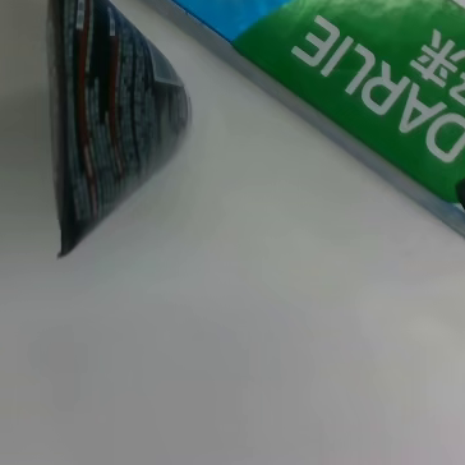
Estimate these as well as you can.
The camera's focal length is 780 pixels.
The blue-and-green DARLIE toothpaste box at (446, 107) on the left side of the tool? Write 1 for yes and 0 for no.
0
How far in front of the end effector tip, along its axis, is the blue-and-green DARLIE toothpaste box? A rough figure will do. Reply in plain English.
14 centimeters in the pointing direction.
